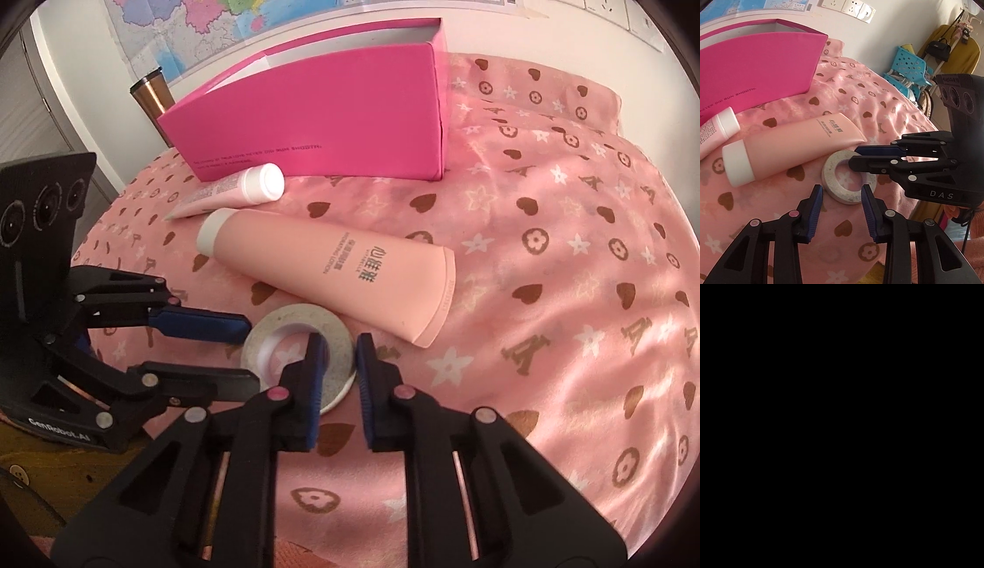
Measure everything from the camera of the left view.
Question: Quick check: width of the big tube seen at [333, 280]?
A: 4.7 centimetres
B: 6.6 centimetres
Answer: A

